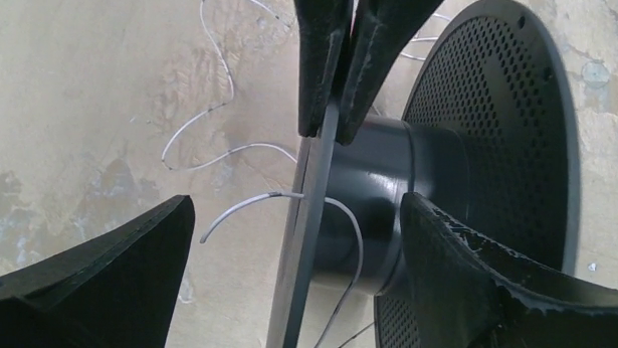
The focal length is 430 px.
<question>The black perforated spool within 14 centimeters of the fingers' ends? True or false?</question>
<answer>true</answer>
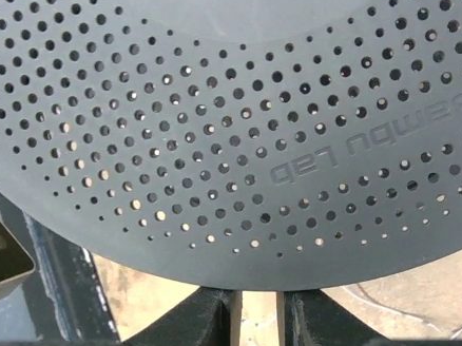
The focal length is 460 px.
<question>The black perforated spool within 9.2 centimeters of the fingers' ends? True or false?</question>
<answer>true</answer>
